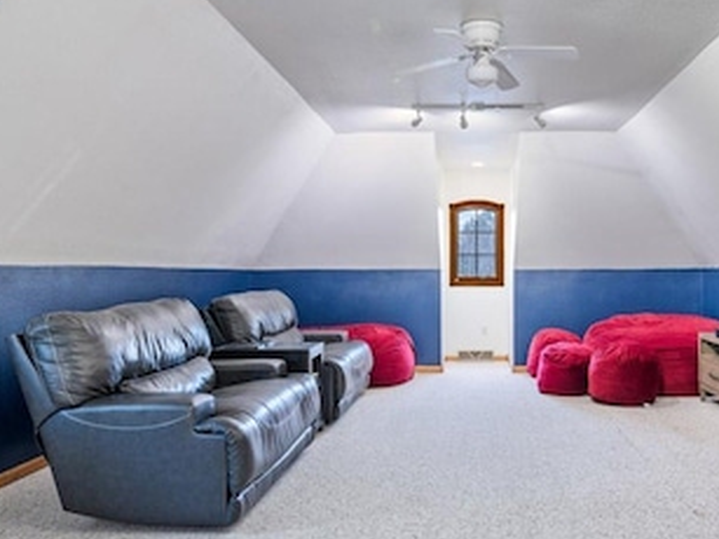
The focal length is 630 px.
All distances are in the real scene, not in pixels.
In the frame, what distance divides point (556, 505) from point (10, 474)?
3.07m

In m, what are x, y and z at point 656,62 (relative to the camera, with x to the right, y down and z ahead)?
(2.09, -1.45, 4.13)

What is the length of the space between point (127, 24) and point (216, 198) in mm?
2286

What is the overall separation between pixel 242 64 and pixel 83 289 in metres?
1.84

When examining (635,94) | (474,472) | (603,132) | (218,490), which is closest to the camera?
(218,490)

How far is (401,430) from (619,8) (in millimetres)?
3228

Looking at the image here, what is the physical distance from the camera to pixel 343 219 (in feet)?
23.9

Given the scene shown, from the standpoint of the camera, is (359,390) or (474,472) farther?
(359,390)

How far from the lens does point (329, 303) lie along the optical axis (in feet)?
25.4

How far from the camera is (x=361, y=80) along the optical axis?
4.91 metres

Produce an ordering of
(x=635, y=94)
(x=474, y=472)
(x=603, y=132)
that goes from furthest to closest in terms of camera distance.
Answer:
1. (x=603, y=132)
2. (x=635, y=94)
3. (x=474, y=472)

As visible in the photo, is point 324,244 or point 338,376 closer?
point 338,376

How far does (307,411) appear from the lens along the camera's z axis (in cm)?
417

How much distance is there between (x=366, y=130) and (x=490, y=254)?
2.83 m

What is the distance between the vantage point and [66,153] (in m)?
3.72

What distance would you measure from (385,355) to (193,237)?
7.07 feet

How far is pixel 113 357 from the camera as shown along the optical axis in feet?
11.5

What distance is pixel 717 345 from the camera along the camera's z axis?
504 cm

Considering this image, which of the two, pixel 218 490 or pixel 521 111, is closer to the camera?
pixel 218 490

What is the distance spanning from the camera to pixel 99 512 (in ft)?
10.6

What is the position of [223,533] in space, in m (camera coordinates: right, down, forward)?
(-0.59, 1.21, 3.05)

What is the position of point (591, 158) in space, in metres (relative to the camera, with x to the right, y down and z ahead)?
(2.49, -1.19, 6.42)

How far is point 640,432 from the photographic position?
431cm
